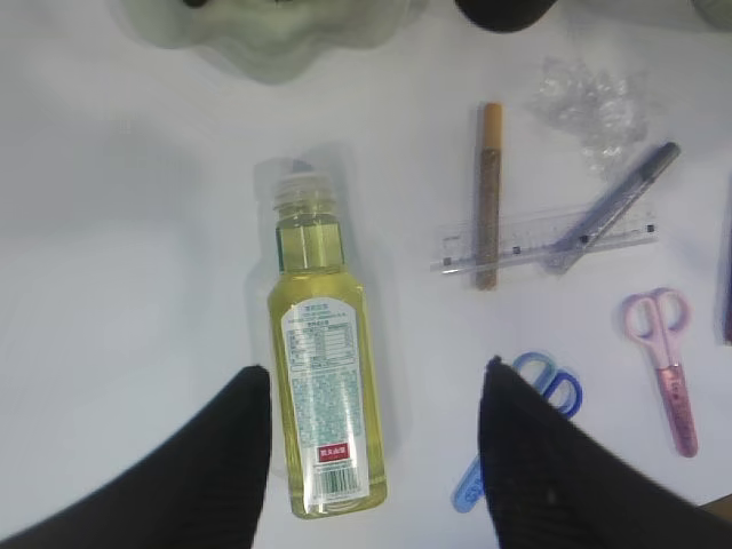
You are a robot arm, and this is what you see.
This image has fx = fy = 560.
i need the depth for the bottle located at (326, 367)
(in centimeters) 32.4cm
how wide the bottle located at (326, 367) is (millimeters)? 58mm
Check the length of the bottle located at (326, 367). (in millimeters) 202mm
